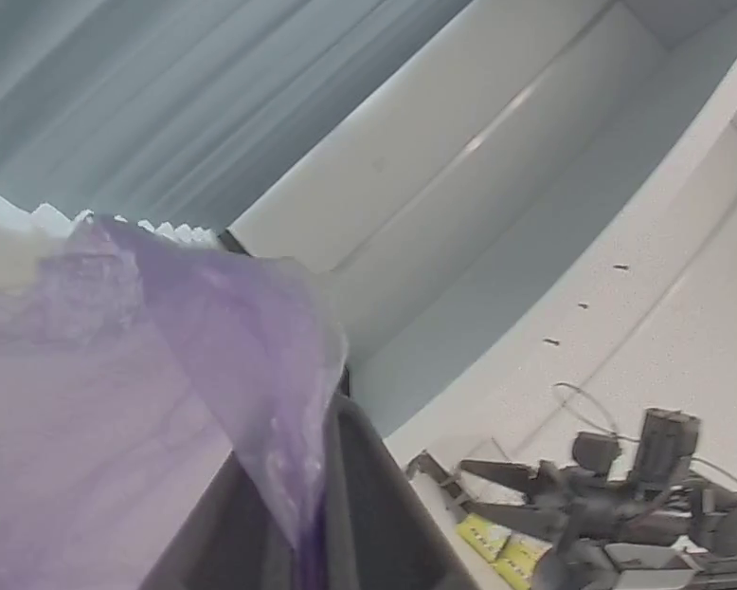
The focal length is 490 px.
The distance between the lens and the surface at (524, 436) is 2.8m.
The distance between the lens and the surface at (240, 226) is 2.6m.
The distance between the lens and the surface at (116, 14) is 0.6m.
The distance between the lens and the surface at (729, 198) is 2.6m.
